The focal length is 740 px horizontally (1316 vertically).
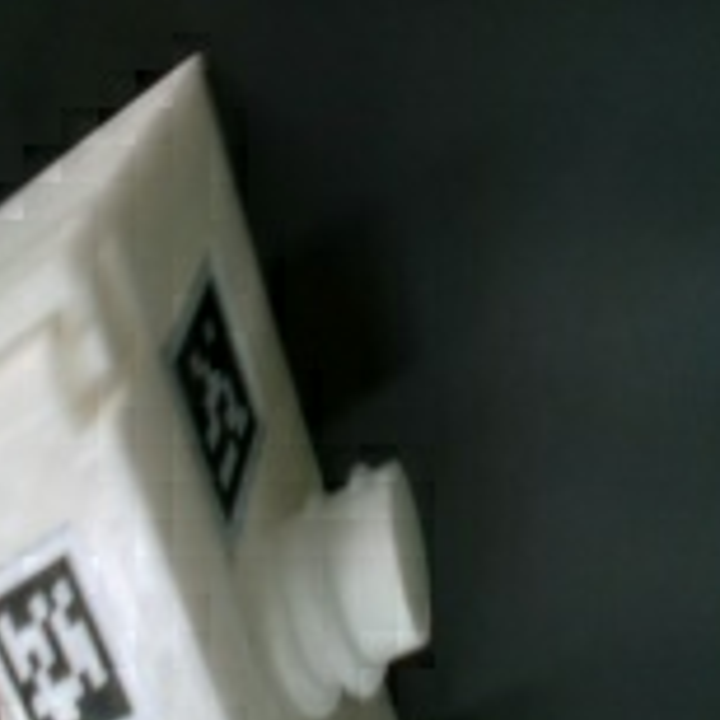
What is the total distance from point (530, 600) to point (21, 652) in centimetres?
11.1

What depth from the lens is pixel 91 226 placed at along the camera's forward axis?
0.11 m

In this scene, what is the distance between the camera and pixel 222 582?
12.5cm

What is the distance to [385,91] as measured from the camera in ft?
0.49

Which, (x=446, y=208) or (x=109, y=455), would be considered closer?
(x=109, y=455)

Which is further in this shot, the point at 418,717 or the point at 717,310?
the point at 418,717

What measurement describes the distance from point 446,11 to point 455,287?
33mm

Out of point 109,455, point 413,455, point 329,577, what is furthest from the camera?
point 413,455

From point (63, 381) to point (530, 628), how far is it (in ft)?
0.38

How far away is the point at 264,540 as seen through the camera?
141 mm

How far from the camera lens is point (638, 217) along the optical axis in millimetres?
149

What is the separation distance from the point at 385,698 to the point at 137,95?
0.10m

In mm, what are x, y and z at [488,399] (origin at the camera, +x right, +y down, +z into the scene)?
(28, 5, 164)

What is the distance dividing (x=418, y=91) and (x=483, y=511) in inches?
2.28

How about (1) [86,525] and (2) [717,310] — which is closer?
(1) [86,525]

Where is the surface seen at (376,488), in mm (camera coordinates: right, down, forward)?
(3, 13, 137)

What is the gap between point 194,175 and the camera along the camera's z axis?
14.1 cm

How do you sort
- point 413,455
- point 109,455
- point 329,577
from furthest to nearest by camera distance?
point 413,455 → point 329,577 → point 109,455

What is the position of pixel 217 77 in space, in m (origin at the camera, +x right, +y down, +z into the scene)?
(-0.029, -0.033, 0.151)

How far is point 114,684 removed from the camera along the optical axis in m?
0.12

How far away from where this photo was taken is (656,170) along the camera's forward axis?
5.75 inches

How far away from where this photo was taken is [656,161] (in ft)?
0.48

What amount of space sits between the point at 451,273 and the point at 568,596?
5.4cm
